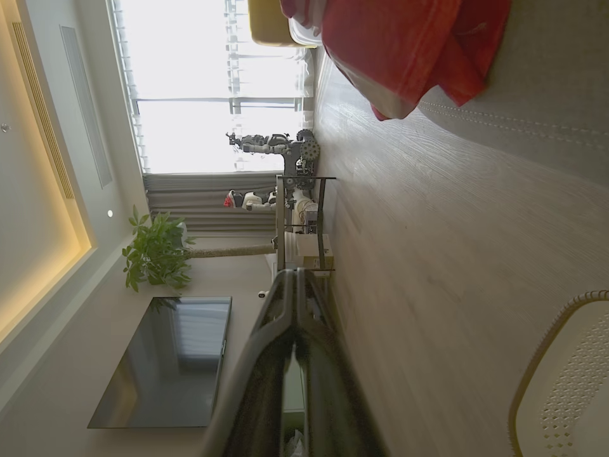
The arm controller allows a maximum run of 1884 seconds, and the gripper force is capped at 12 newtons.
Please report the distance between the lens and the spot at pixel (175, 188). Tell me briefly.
Approximately 13.4 feet.
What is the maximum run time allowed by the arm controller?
1884 seconds
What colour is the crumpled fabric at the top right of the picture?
The crumpled fabric is red.
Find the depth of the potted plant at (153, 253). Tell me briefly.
11.8 feet from the camera.
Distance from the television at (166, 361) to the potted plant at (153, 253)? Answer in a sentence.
The distance is about 5.1 feet.
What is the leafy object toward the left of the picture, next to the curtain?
A green plant
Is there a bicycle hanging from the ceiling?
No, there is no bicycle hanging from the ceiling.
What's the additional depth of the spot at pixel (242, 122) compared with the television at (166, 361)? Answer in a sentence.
I'd say 4.6 feet.
